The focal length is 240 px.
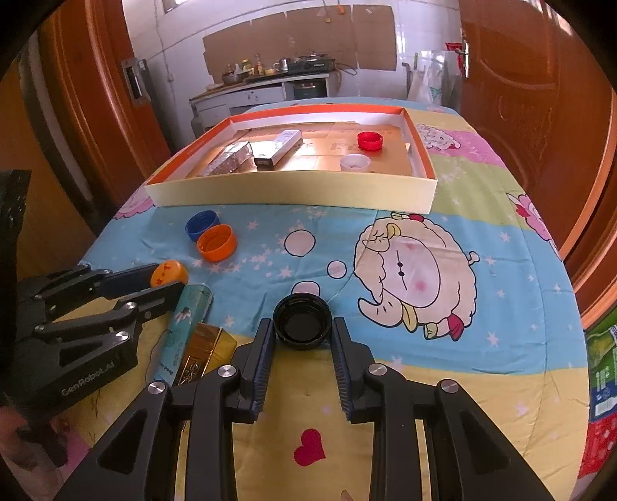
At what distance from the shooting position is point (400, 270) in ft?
0.47

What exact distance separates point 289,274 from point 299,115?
30.2 centimetres

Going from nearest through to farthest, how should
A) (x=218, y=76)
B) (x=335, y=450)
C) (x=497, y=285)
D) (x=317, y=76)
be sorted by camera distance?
(x=335, y=450)
(x=497, y=285)
(x=317, y=76)
(x=218, y=76)

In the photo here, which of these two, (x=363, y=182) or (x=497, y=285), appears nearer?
(x=497, y=285)

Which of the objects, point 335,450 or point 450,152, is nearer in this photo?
point 335,450

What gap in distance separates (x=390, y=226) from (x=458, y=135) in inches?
11.08

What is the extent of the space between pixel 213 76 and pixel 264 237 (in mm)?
2586

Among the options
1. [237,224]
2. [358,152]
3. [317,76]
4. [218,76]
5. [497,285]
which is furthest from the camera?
[218,76]

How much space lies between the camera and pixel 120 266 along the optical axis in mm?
184

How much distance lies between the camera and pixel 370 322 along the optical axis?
123mm

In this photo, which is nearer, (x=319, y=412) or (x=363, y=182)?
(x=319, y=412)

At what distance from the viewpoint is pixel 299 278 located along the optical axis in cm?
14.7

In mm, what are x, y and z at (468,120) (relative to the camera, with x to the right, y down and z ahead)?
(687, -603, 682)

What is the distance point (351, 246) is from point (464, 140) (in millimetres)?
303

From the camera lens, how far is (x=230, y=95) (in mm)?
1453

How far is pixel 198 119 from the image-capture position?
1847 millimetres

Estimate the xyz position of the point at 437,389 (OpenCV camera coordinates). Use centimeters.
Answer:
(4.5, 4.2, 6.3)

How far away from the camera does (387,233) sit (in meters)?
0.16

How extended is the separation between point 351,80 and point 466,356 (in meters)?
2.17

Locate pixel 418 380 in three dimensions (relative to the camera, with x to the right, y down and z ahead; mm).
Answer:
(57, 58, 98)

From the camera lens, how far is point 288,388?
0.348 ft

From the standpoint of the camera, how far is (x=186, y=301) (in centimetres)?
13.6
